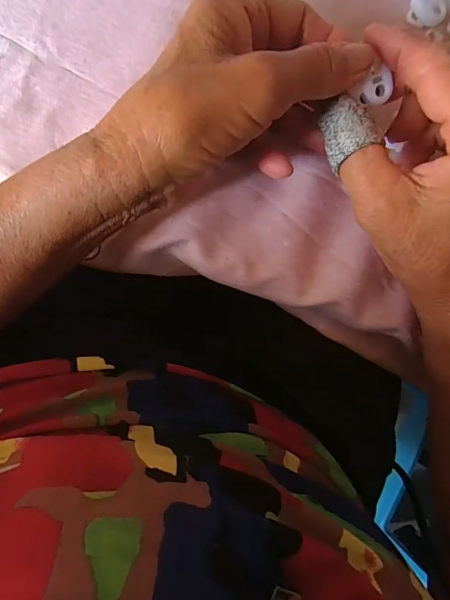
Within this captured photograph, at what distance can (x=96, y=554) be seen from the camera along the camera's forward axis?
4.91 inches

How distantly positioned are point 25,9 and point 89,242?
0.465 ft

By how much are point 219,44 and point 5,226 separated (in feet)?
0.386

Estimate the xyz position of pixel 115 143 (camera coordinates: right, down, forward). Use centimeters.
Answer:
(-4.3, -6.2, 15.1)

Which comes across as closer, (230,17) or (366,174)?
(230,17)

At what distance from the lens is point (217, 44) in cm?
15.8

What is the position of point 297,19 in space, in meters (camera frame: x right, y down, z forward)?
(0.034, -0.131, 0.182)

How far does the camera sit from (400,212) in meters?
0.182

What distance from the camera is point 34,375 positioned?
0.199 metres

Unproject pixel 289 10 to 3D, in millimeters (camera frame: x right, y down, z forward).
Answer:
(29, -132, 178)

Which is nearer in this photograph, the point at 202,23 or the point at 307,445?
the point at 202,23

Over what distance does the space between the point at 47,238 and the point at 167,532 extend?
12.7 centimetres

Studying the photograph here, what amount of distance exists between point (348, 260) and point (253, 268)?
0.057 meters

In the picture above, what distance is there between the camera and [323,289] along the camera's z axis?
9.46 inches

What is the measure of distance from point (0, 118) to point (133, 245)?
0.103m

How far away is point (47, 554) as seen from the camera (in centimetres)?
12.3

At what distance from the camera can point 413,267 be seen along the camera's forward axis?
19.2 cm

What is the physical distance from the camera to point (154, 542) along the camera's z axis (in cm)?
13.3

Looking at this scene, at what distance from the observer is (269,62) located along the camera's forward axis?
14.9 centimetres

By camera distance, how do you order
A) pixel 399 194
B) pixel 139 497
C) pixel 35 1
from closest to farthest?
pixel 139 497, pixel 399 194, pixel 35 1

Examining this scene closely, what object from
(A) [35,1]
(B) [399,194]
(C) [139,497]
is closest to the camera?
(C) [139,497]

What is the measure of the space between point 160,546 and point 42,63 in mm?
244

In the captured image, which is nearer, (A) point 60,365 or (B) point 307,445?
(A) point 60,365
